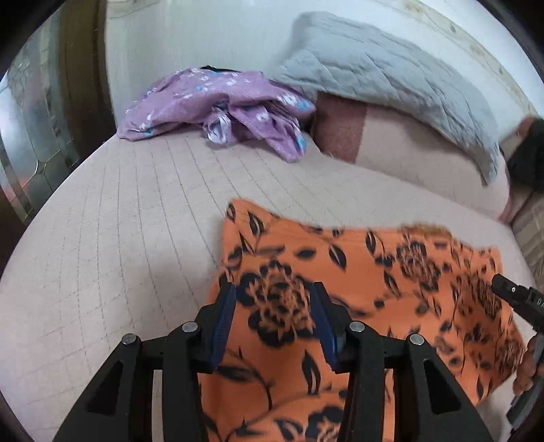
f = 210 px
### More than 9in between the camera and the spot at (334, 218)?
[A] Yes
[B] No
A

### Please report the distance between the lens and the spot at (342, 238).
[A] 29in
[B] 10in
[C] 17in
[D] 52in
B

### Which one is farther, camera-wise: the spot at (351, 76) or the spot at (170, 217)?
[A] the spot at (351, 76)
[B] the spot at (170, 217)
A

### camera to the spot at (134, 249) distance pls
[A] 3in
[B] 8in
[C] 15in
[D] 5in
B

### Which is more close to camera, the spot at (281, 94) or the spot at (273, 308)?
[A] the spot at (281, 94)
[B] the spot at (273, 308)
B

